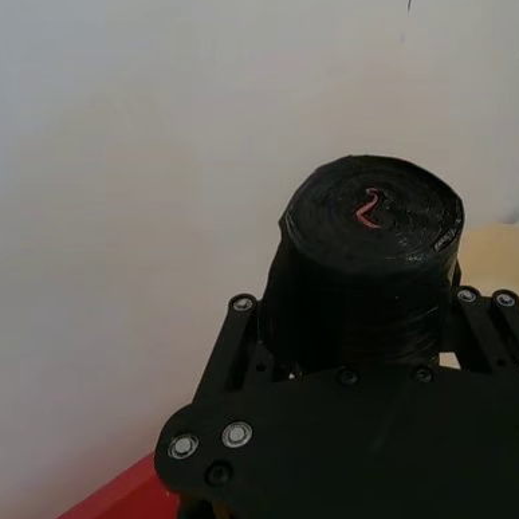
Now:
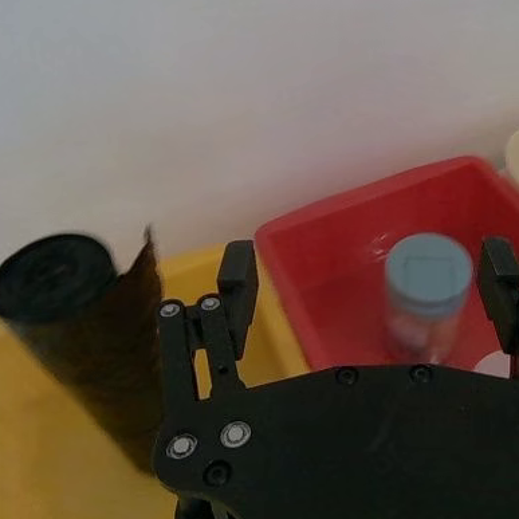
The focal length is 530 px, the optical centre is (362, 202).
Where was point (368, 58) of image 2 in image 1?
[104, 300]
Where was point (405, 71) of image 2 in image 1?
[157, 301]
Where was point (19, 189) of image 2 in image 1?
out of view
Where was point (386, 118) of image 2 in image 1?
[145, 353]
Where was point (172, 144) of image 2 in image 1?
out of view
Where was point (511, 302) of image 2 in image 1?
on the gripper
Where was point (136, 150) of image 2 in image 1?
out of view
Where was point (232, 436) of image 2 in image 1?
on the gripper
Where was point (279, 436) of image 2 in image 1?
on the gripper
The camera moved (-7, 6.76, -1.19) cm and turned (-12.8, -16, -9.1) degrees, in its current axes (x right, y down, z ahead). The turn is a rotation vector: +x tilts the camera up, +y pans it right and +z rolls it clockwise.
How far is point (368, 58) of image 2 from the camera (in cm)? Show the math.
Same point in image 1: (104, 300)
Lens distortion: small
Corrected for the turn = (104, 300) rotated by (12.8, 16, 9.1) degrees = (268, 150)
Shift in x = 268 - 368 = -100 px
Pixels from centre = 268 - 362 = -94 px
Depth = (focal length * move right - pixels from centre * move ahead) / shift = (530 * (-7) - (-94) * (-1.19)) / (-100) = (-3710 - 111.86) / (-100) = -3821.86 / (-100) = 38.2 cm
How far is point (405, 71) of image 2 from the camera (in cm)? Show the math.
Same point in image 1: (157, 301)
Lens distortion: small
Corrected for the turn = (157, 301) rotated by (12.8, 16, 9.1) degrees = (313, 159)
Shift in x = 313 - 405 = -92 px
Pixels from centre = 313 - 362 = -49 px
Depth = (focal length * move right - pixels from centre * move ahead) / shift = (530 * (-7) - (-49) * (-1.19)) / (-92) = (-3710 - 58.31) / (-92) = -3768.31 / (-92) = 41.0 cm
